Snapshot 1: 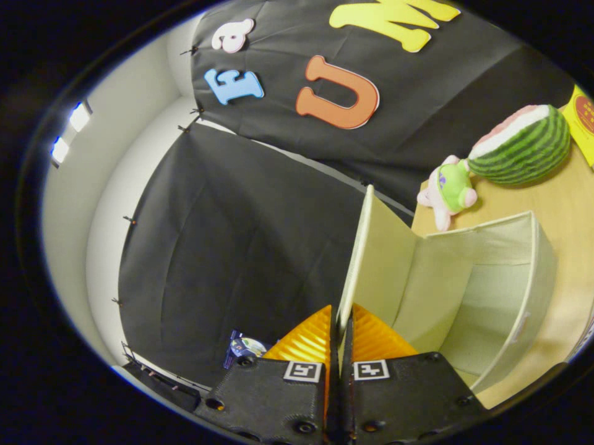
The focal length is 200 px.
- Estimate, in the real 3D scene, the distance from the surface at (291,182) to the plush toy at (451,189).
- About 71.7 centimetres apart.
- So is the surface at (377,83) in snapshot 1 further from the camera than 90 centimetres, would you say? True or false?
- false
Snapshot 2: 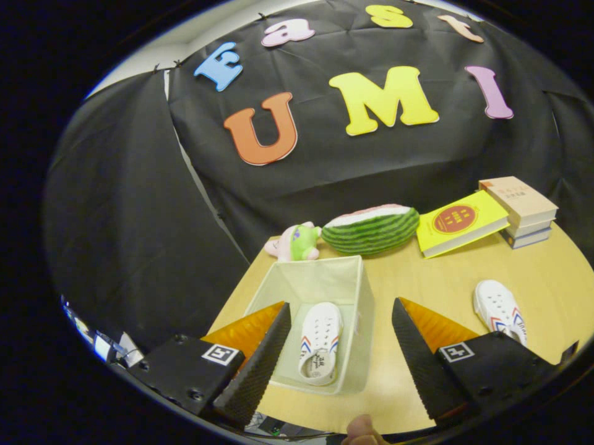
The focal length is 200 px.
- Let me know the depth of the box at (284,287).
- 40.8 centimetres from the camera.
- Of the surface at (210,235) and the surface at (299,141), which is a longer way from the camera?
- The surface at (210,235) is farther.
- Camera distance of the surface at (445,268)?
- Its depth is about 39.5 centimetres.
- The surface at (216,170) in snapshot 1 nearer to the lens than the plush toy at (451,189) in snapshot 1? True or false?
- false
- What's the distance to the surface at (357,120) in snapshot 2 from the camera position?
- 59.0 centimetres from the camera.
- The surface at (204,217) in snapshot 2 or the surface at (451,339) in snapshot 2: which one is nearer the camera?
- The surface at (451,339) in snapshot 2 is in front.
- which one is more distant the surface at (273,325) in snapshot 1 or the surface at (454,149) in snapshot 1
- The surface at (273,325) in snapshot 1 is farther.
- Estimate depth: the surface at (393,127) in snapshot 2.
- The surface at (393,127) in snapshot 2 sits about 56.1 centimetres away.
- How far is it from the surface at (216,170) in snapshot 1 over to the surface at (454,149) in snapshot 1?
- About 106.0 centimetres.
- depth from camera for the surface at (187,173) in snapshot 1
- The camera is 94.5 centimetres from the surface at (187,173) in snapshot 1.
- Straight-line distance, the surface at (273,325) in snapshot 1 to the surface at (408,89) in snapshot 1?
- Approximately 119.2 centimetres.
